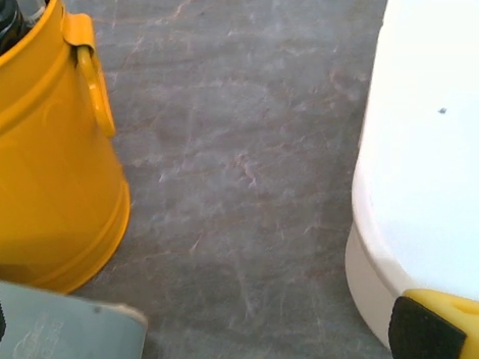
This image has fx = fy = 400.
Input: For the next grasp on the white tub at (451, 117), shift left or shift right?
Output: Right.
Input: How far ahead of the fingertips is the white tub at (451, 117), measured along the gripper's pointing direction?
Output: About 13.9 cm along the axis.
